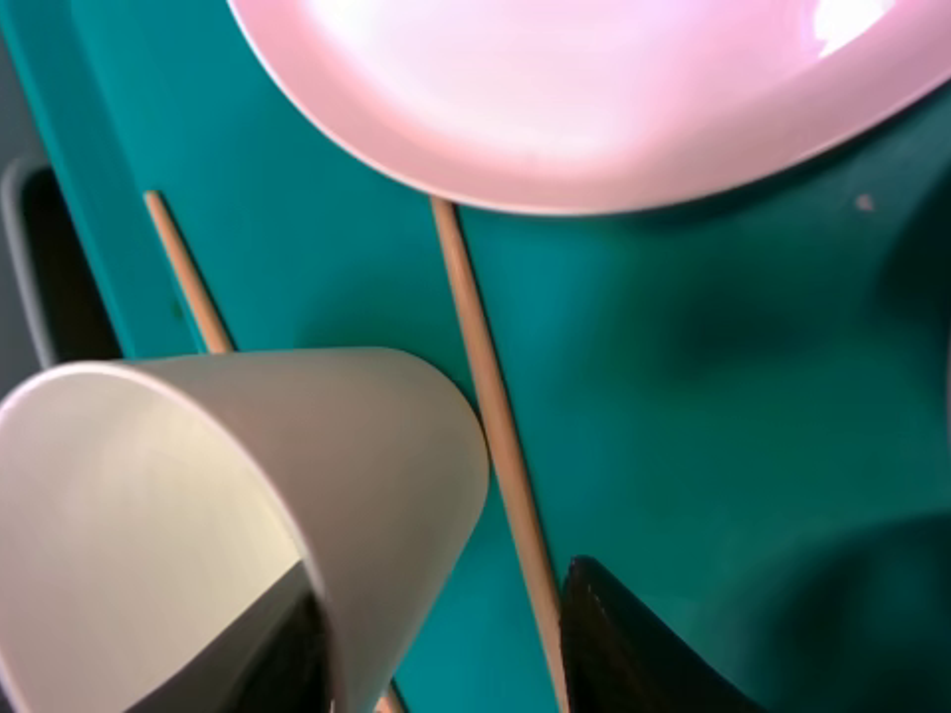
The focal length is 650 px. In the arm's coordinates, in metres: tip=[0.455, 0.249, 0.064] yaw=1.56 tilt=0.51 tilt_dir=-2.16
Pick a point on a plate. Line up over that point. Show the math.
Plate: pixel (563, 107)
Spot straight below the gripper: (560, 463)
Offset right in the image ≈ -0.001 m
Offset up in the image ≈ 0.080 m
Image right, in the arm's axes = (cos(yaw), sin(yaw)) = (cos(1.56), sin(1.56)) = (0.011, 1.000)
Image up, in the arm's axes = (-sin(yaw), cos(yaw)) = (-1.000, 0.011)
Move = offset right × image right + offset up × image up = -0.001 × (0.011, 1.000) + 0.080 × (-1.000, 0.011) = (-0.080, 0.000) m
Goal = tip + move = (0.455, 0.249) + (-0.080, 0.000) = (0.375, 0.249) m
Length of the move = √((-0.080)² + 0.000²) = 0.080 m
Already lined up (within 0.02 m)? 0.080 ≥ 0.02, so no
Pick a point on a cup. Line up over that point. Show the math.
Cup: pixel (264, 452)
Spot straight below the gripper: (560, 463)
Offset right in the image ≈ -0.017 m
Offset up in the image ≈ 0.024 m
Image right, in the arm's axes = (cos(yaw), sin(yaw)) = (cos(1.56), sin(1.56)) = (0.011, 1.000)
Image up, in the arm's axes = (-sin(yaw), cos(yaw)) = (-1.000, 0.011)
Move = offset right × image right + offset up × image up = -0.017 × (0.011, 1.000) + 0.024 × (-1.000, 0.011) = (-0.024, -0.017) m
Goal = tip + move = (0.455, 0.249) + (-0.024, -0.017) = (0.431, 0.232) m
Length of the move = √((-0.024)² + (-0.017)²) = 0.029 m
Already lined up (within 0.02 m)? 0.029 ≥ 0.02, so no
